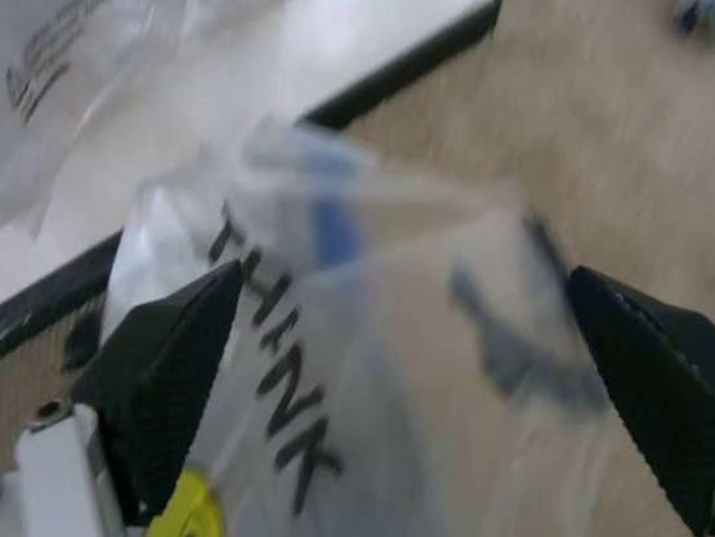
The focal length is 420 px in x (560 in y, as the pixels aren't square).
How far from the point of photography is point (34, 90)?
28.4 cm

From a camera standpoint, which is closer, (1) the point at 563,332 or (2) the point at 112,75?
(2) the point at 112,75

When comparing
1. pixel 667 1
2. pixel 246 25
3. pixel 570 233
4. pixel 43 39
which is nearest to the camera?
pixel 43 39

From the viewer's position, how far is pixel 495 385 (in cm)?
45.5

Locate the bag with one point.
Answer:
(348, 388)

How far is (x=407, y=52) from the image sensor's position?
0.582 metres

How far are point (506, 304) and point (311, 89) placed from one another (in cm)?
30.5

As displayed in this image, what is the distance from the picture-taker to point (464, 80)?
2.074 ft

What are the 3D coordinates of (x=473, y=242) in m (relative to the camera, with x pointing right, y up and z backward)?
(0.147, 0.024, -0.523)

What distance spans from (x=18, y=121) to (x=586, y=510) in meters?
0.536

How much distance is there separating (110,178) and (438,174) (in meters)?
0.381

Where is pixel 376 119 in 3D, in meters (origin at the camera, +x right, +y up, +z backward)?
(0.029, 0.159, -0.597)

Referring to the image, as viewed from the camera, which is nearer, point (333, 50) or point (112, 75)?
point (112, 75)

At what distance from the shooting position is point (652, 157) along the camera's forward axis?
1.901ft

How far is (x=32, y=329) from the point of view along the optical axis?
451 mm

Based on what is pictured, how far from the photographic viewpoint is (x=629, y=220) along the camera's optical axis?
1.768ft

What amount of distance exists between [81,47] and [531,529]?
49.7cm

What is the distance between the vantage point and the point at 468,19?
0.625 metres
